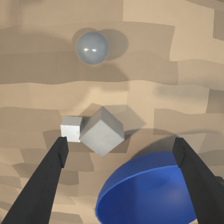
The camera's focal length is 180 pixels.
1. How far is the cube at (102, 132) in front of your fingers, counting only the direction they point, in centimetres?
7.0 cm
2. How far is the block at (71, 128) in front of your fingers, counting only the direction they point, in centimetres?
8.5 cm
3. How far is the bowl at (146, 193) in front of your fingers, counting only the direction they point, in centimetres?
9.7 cm
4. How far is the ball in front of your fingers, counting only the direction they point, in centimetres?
7.6 cm
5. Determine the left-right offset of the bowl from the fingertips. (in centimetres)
6.2 cm to the right
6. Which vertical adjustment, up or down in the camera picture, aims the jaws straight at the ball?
up
